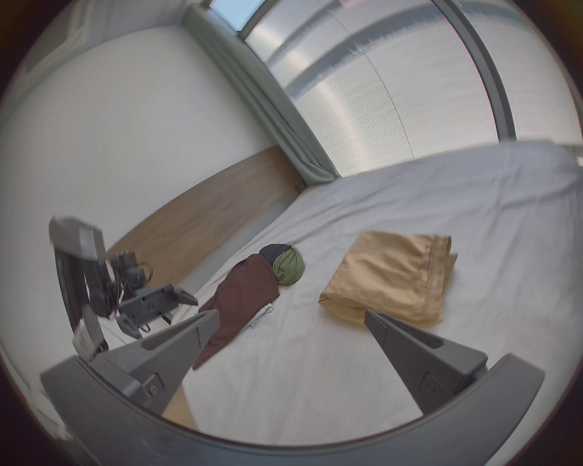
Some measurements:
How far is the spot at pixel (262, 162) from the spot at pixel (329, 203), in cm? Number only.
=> 67.7
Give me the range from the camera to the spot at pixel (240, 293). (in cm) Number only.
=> 47.5
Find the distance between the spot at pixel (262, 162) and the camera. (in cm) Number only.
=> 116.7
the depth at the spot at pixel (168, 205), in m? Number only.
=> 0.742
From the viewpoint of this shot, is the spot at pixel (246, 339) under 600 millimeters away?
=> yes
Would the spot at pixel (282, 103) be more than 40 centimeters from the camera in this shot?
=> yes
